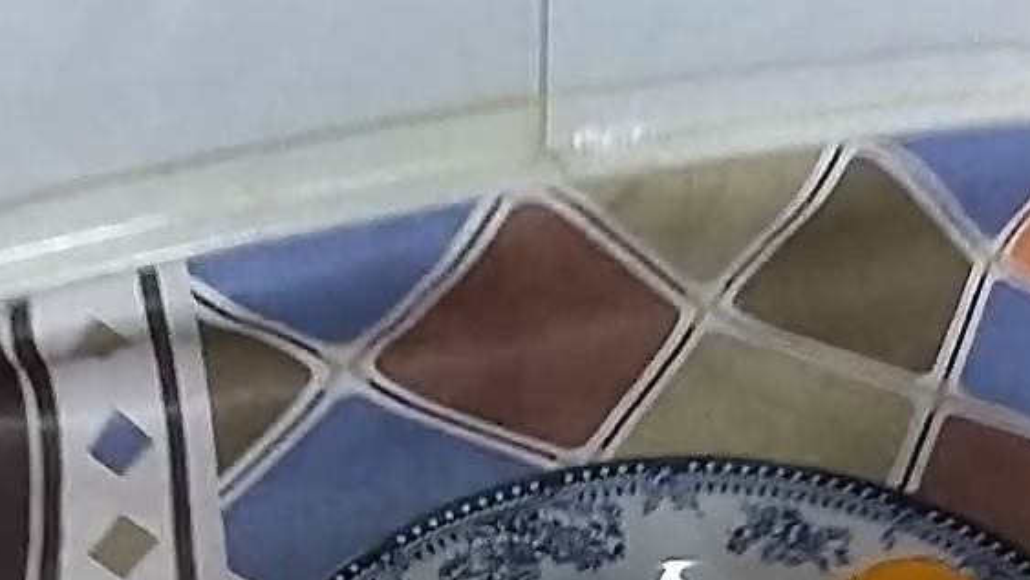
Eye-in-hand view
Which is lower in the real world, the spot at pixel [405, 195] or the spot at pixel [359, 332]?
spot at pixel [359, 332]

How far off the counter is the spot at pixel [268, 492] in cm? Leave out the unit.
0.0

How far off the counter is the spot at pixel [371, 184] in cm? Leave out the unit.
4.5

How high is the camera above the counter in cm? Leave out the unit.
20.8

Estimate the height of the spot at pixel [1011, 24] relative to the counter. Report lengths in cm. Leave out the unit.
6.9

